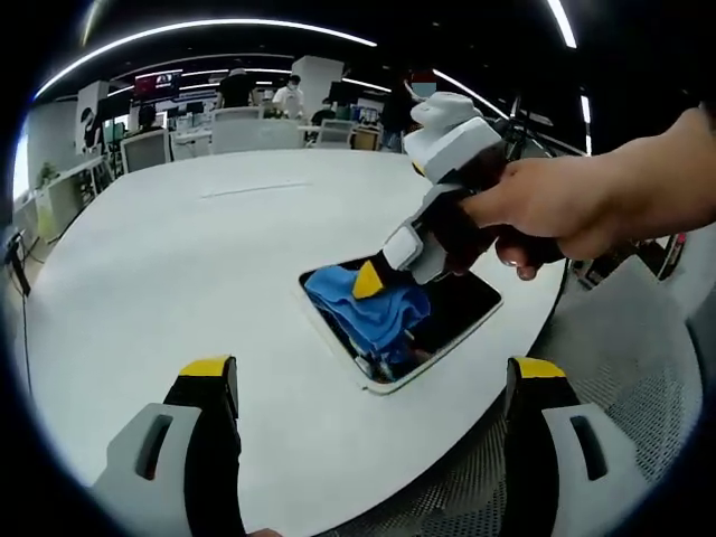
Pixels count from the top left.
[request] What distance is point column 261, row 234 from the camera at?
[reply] 14.2 inches
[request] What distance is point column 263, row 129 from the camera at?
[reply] 39.6 inches
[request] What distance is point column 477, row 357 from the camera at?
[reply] 8.8 inches
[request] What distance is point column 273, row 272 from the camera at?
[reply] 11.3 inches
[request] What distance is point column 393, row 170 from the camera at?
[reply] 36.4 inches
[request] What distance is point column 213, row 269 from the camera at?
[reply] 10.7 inches
